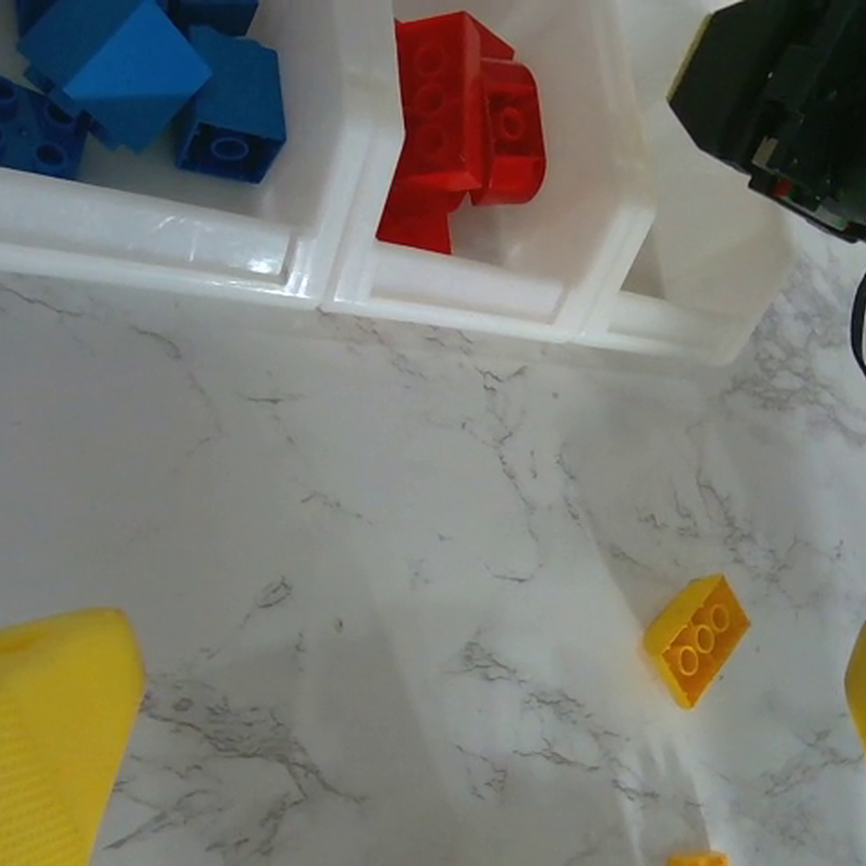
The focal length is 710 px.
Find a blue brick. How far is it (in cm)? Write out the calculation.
Pixel: (230, 130)
Edge pixels: (223, 175), (245, 40)
Apparent size = sqrt((245 - 223)**2 + (175 - 40)**2) = 137 px
Real size ~ 4.8 cm
Distance from the camera = focal length * real size / apparent size = 710 * 4.8 / 137 = 24.9 cm
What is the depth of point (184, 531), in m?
0.236
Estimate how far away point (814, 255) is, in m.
0.547
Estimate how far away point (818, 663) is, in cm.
42.0
